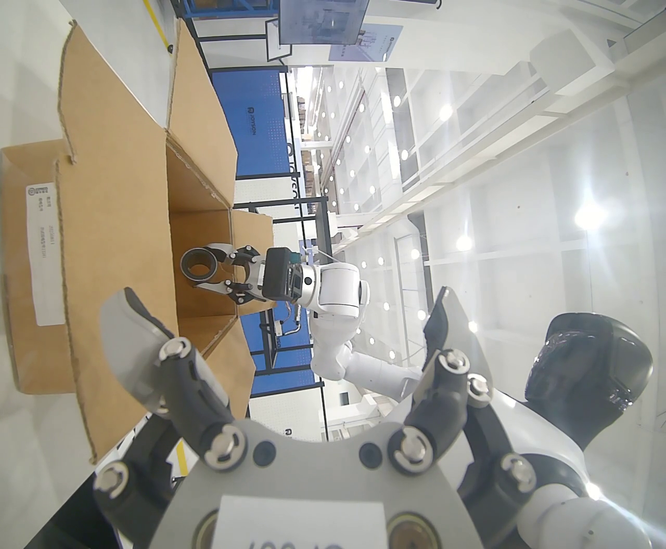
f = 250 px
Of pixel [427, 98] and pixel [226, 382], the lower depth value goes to pixel [226, 382].
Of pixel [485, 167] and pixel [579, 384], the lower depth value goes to pixel [579, 384].
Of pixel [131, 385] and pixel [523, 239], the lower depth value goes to pixel [131, 385].
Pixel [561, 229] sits 3.35 meters from the camera.
